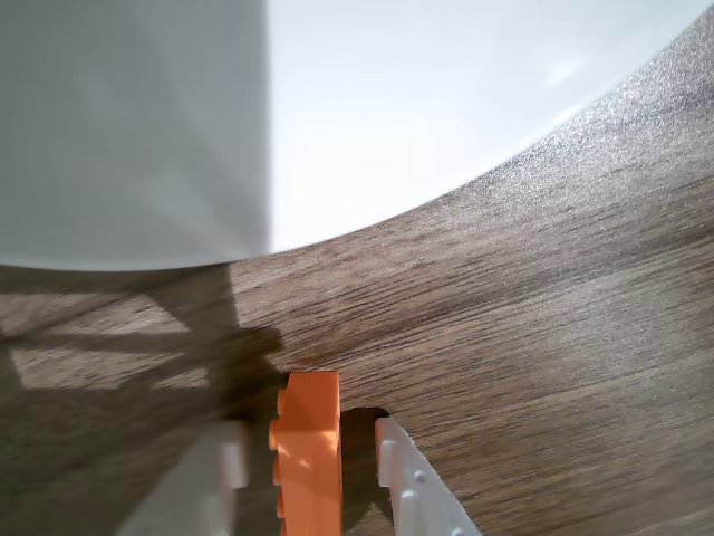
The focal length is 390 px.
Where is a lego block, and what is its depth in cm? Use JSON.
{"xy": [306, 430], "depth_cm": 7.9}
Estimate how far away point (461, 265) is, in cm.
8.5
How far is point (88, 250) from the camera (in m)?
0.059
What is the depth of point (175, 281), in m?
0.088
